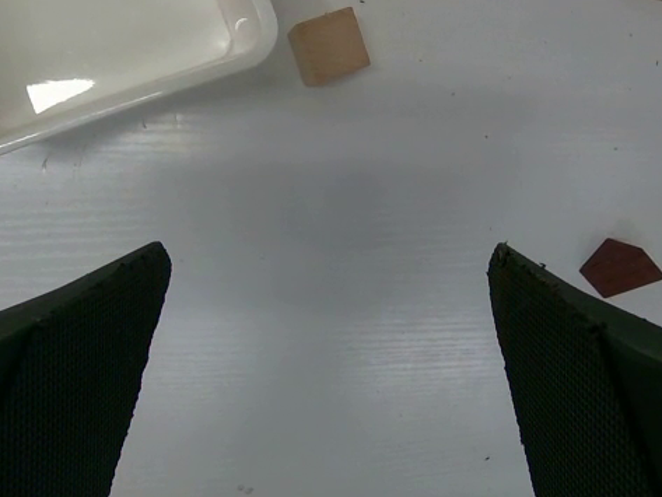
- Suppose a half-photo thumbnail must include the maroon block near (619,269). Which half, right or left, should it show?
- Right.
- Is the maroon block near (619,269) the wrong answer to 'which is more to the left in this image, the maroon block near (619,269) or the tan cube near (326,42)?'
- Yes.
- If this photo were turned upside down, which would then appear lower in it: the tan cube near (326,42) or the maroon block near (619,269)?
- The tan cube.
